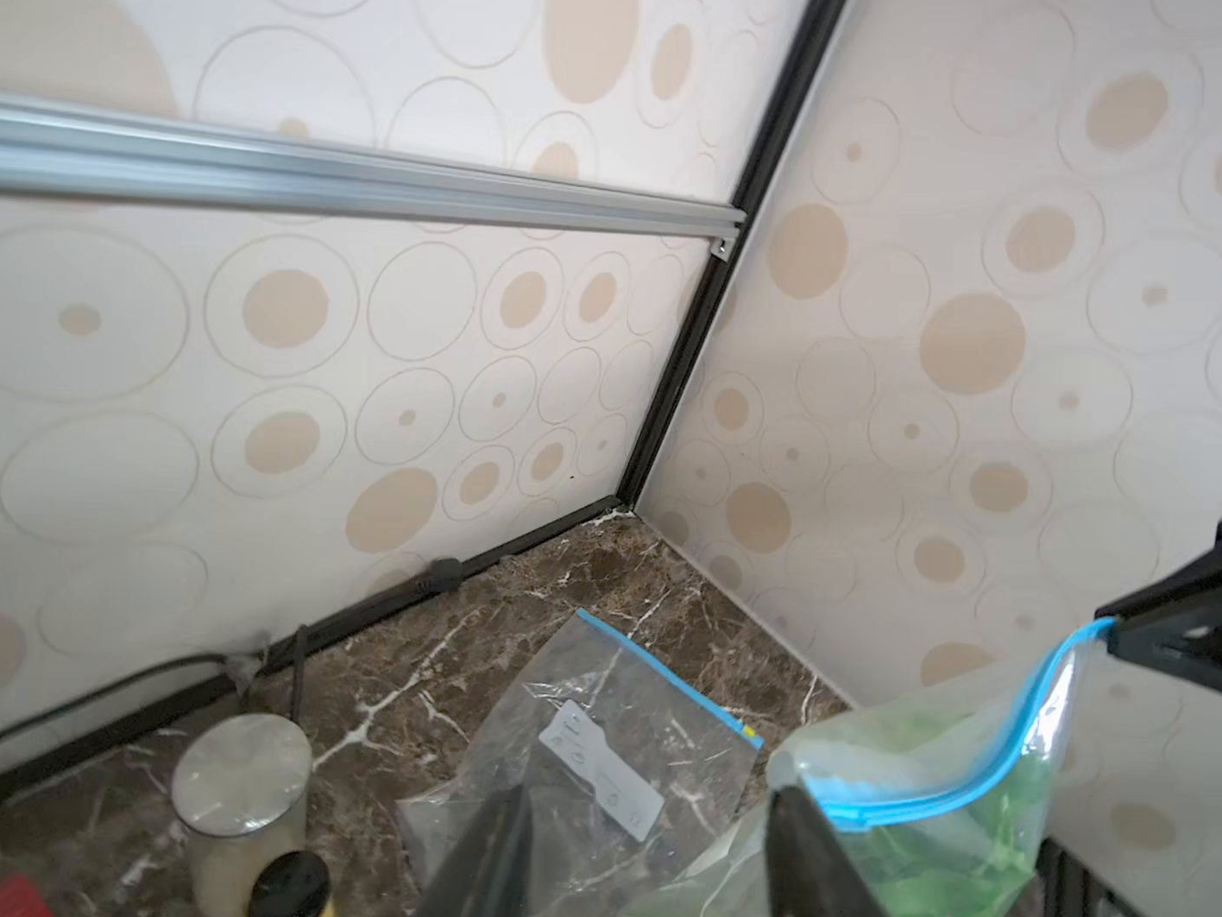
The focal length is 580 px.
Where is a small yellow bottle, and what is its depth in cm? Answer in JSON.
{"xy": [291, 907], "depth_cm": 34.1}
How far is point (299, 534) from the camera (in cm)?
54.5
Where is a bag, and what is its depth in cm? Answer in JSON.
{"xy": [630, 759], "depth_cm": 61.2}
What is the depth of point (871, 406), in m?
0.741
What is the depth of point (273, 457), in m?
0.478
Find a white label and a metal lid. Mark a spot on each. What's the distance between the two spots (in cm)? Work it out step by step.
White label: at (573, 737), depth ≈ 58.1 cm
Metal lid: at (244, 766), depth ≈ 34.3 cm
Offset in the image plane ≈ 18.5 cm
Depth offset = 58.1 − 34.3 = 23.8 cm
Straight-line distance = √(offset in the image plane² + depth offset²) = √(18.5² + 23.8²) = 30.1 cm
